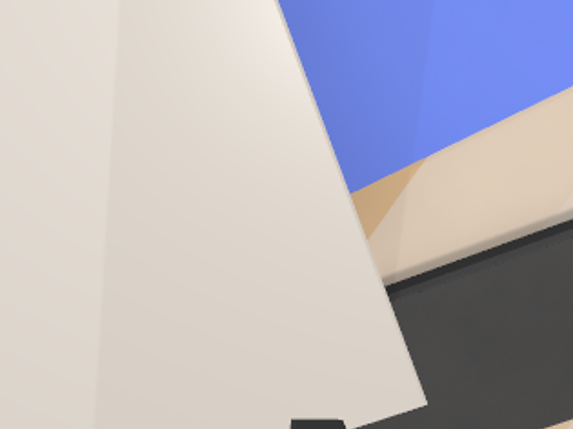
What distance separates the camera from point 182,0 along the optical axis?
22.8 centimetres

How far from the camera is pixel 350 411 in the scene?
11.32 inches

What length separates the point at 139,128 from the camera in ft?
0.790

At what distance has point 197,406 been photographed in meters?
0.281

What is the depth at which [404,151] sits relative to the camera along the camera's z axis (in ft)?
1.125

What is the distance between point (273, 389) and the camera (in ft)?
0.922
